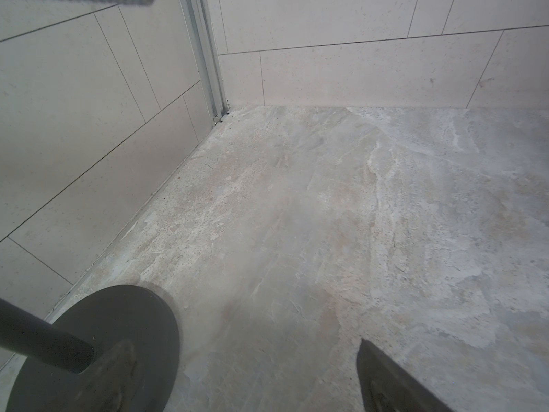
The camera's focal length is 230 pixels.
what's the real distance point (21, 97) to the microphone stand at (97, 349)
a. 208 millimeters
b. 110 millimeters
a
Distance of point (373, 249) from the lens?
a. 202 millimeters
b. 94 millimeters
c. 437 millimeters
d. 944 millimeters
a
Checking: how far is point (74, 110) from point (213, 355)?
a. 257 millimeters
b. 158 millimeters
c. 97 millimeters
a
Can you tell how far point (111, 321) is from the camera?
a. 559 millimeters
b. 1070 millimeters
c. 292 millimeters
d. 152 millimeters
d
